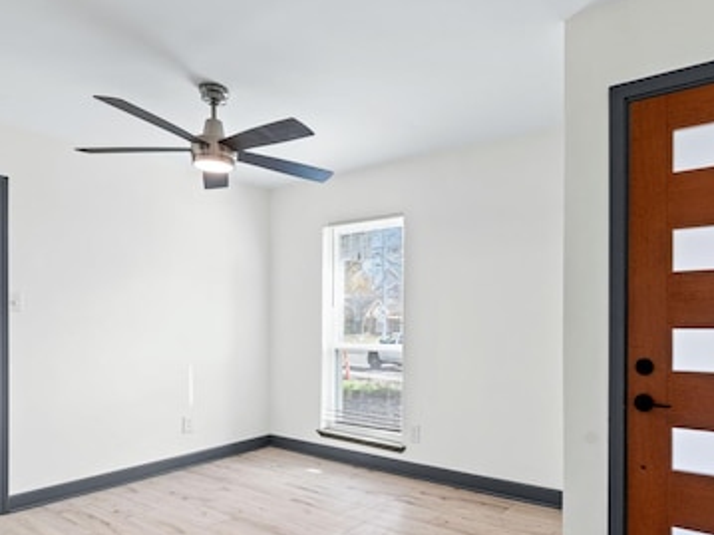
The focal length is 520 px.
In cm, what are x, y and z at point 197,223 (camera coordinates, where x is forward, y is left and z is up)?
(495, 137, 35)

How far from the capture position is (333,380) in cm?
492

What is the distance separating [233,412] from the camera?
5.02m

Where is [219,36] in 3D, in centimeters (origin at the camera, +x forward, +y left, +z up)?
(267, 60, 105)

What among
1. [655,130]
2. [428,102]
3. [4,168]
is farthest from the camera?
[4,168]

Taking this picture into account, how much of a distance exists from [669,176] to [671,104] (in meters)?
0.29

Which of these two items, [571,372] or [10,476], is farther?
[10,476]

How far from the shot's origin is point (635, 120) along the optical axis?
212cm

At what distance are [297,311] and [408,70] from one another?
2846mm

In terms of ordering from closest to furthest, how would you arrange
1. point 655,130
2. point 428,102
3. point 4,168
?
point 655,130, point 428,102, point 4,168

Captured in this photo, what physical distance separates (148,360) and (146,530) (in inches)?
62.8

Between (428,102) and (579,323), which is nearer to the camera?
(579,323)

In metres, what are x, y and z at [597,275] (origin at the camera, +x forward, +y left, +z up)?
(2.14, -1.06, -0.04)

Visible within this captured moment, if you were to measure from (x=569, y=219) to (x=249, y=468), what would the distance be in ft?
11.6

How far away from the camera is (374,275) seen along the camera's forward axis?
15.3ft

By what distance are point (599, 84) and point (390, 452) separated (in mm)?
3199

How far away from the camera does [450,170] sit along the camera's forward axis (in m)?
4.10

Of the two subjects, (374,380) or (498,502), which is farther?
(374,380)

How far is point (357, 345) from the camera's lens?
15.6 ft

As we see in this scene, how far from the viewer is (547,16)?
234 centimetres

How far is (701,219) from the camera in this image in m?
1.90

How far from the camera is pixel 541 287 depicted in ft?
11.4

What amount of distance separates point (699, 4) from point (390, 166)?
2.73 meters
